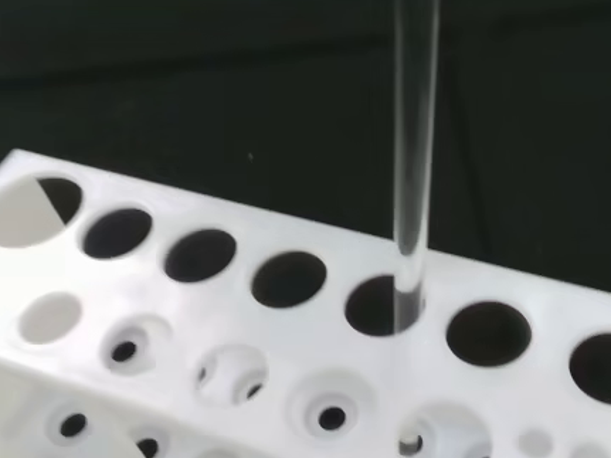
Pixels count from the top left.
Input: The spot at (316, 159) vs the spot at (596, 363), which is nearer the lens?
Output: The spot at (596, 363) is nearer.
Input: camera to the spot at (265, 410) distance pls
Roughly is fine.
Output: The spot at (265, 410) sits about 21 cm away.
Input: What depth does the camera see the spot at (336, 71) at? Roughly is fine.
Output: Depth: 43 cm.
